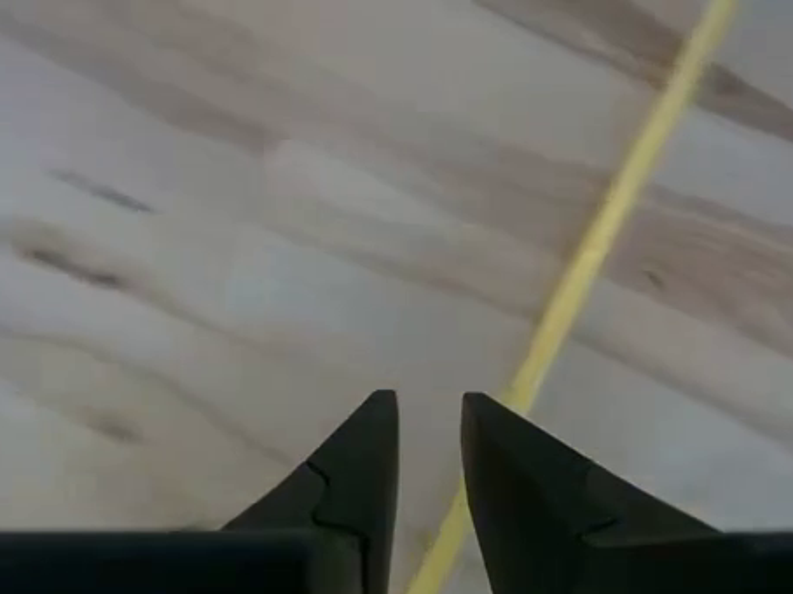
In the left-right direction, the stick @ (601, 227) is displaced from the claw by 4.4 cm right.
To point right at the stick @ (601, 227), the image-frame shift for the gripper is up.
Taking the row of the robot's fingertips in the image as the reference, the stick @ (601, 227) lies above it.
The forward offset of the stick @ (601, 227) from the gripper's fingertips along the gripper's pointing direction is 4.2 cm.
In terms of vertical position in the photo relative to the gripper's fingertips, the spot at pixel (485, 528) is further down.
